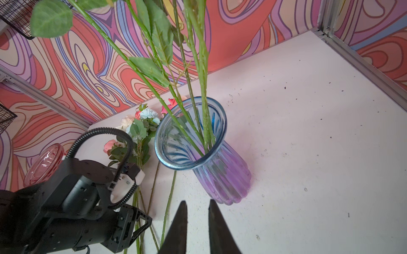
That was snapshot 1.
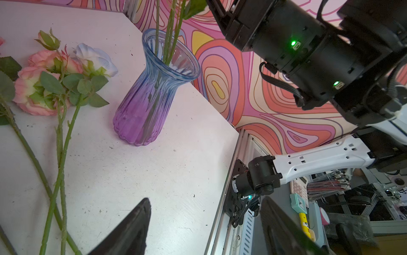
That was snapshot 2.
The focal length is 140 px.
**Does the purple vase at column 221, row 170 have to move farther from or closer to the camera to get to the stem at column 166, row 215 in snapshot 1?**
Farther

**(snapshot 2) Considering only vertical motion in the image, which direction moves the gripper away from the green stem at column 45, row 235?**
Up

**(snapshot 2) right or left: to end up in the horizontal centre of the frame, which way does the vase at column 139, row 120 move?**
Right

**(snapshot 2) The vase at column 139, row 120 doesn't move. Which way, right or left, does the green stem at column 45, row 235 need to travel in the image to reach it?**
Right

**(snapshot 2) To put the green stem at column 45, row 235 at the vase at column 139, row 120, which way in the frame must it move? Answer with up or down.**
Up

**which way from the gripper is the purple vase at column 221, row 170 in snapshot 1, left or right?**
Right

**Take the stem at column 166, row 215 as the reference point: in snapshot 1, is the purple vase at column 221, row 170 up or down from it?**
Up

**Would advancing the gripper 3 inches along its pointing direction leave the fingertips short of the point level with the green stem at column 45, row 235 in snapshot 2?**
No

